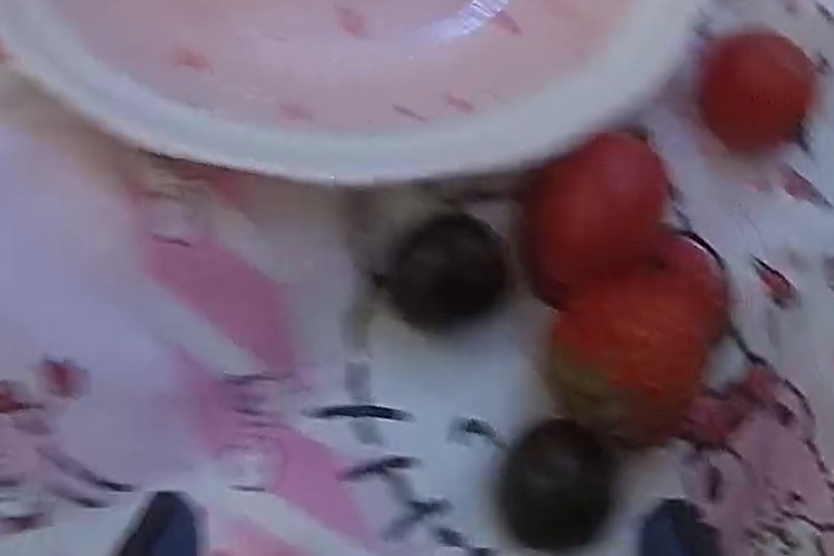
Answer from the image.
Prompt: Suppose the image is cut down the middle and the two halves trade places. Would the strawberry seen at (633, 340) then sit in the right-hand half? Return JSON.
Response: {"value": "no"}

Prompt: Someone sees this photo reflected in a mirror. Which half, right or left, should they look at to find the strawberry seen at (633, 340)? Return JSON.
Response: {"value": "left"}

